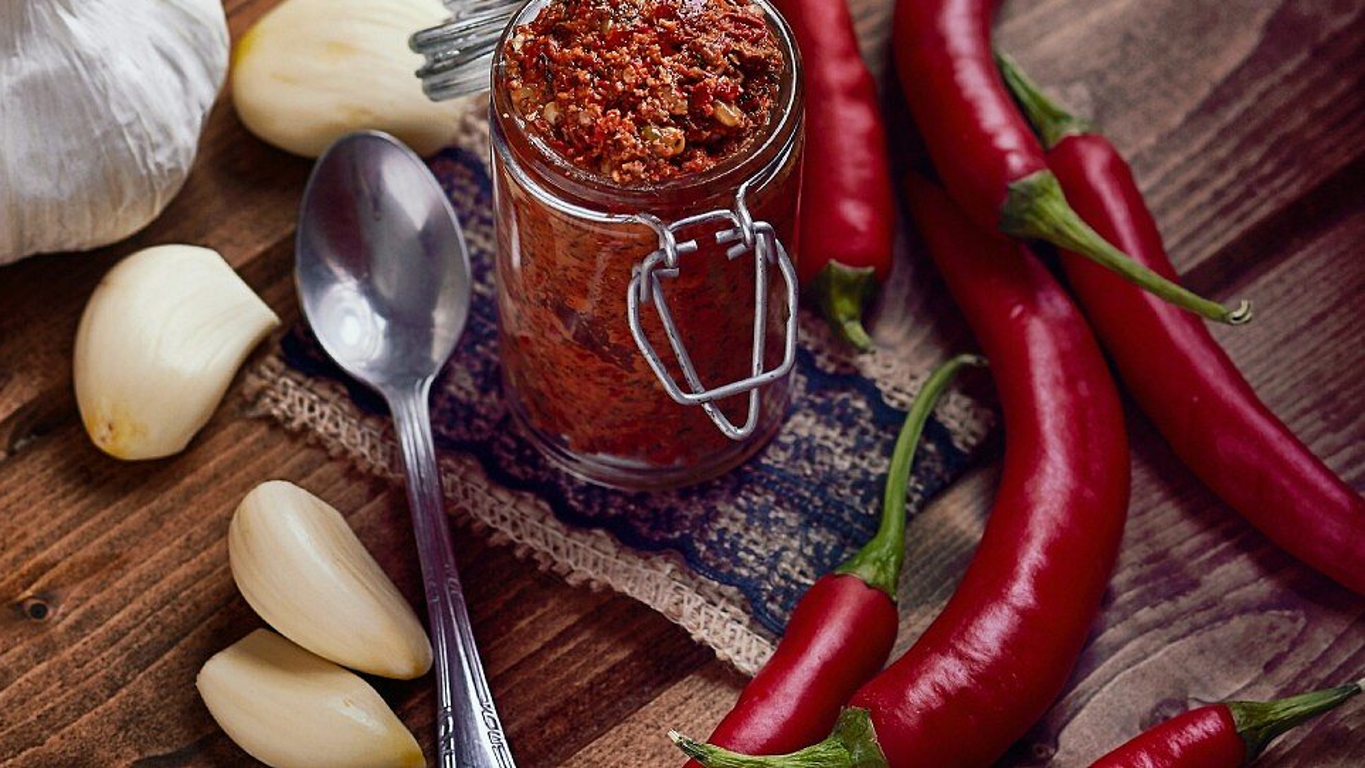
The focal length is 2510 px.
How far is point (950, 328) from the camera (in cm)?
40.6
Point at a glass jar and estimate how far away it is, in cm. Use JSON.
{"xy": [647, 284], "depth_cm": 34.6}
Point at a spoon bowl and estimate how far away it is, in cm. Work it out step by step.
Position in the image: (382, 262)
Opposite edges: (360, 135), (403, 381)
Size in the image = √((403 - 360)² + (381 - 135)²) = 250 px
Actual size ≈ 4.0 cm
Depth = focal length × actual size / size in the image = 2510 × 4.0 / 250 = 40.2 cm
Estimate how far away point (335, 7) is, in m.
0.42
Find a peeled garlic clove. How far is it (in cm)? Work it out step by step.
Position in the image: (342, 67)
Opposite edges: (233, 82), (448, 14)
Size in the image = √((448 - 233)² + (82 - 14)²) = 225 px
Actual size ≈ 3.7 cm
Depth = focal length × actual size / size in the image = 2510 × 3.7 / 225 = 41.3 cm
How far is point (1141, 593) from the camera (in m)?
0.38
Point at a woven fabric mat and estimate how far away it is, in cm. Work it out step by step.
Position in the image: (628, 534)
Opposite edges: (254, 371), (914, 503)
Size in the image = √((914 - 254)² + (503 - 371)²) = 673 px
Actual size ≈ 10.5 cm
Depth = focal length × actual size / size in the image = 2510 × 10.5 / 673 = 39.2 cm
